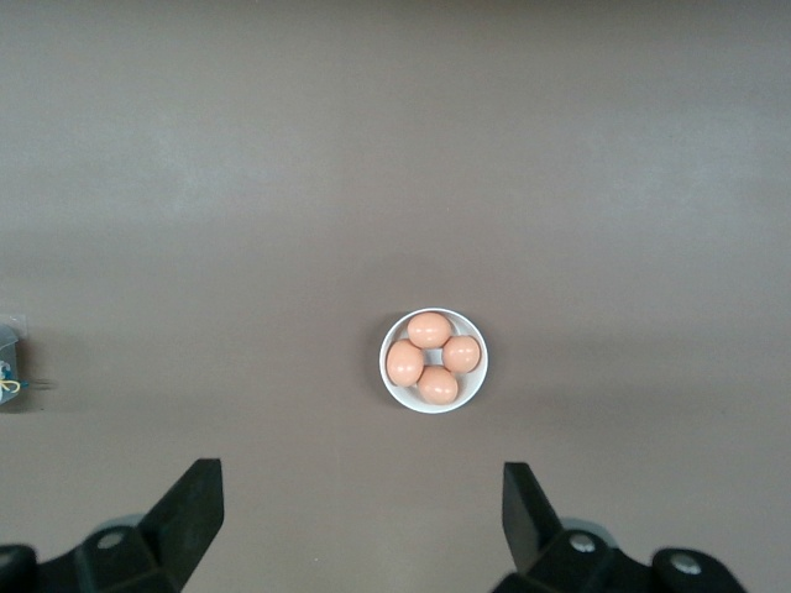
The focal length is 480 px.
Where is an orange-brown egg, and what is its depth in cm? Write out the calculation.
Location: (404, 358)
Opposite edges: (404, 340), (404, 386)
Size in the image = 386 - 340 = 46 px
Real size ≈ 5.1 cm
Depth = focal length × real size / size in the image = 480 × 5.1 / 46 = 53.2 cm
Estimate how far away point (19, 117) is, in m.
0.534
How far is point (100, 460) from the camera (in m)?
0.596
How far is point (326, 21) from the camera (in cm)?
52.0
